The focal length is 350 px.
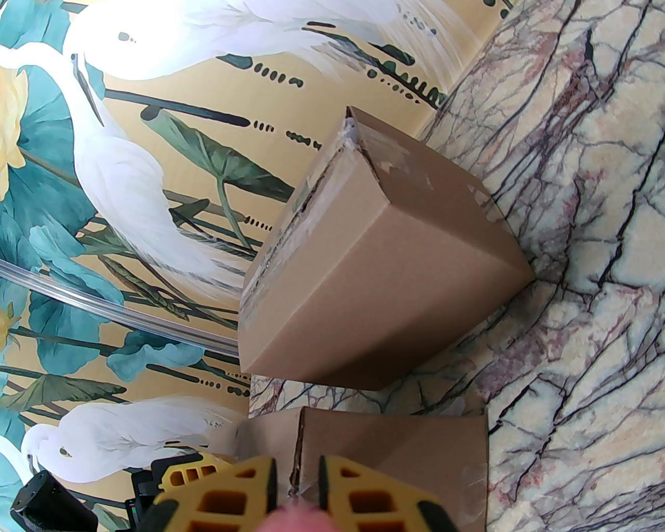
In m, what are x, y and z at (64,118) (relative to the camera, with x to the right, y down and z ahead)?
(-0.411, -0.263, 0.453)

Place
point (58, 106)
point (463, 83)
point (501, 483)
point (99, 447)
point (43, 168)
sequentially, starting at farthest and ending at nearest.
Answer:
1. point (99, 447)
2. point (43, 168)
3. point (58, 106)
4. point (463, 83)
5. point (501, 483)

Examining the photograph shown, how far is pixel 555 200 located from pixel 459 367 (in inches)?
6.74

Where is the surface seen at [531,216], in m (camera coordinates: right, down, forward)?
(0.201, -0.046, 0.248)

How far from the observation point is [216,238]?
66.6 centimetres

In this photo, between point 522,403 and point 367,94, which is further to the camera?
point 367,94

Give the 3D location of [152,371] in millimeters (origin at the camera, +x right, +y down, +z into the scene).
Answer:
(-379, 264, 817)

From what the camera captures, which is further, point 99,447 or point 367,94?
point 99,447

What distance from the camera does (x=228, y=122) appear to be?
0.49 m

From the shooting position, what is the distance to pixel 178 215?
0.62m

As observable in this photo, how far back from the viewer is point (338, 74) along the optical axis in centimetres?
43.0

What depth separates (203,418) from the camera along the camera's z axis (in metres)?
0.80

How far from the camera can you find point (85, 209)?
606mm

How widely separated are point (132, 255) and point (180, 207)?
0.648ft

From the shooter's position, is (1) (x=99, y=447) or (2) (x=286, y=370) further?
(1) (x=99, y=447)

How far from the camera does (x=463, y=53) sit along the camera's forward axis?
0.38 meters

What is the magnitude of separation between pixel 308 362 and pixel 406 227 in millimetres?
169

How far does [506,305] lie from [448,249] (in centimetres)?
10.7

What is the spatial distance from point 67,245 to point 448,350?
2.603 feet

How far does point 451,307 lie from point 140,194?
21.89 inches

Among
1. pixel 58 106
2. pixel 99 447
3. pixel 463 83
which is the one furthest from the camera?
pixel 99 447

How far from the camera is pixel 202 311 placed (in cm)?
85.2

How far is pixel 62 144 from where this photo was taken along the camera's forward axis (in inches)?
19.27
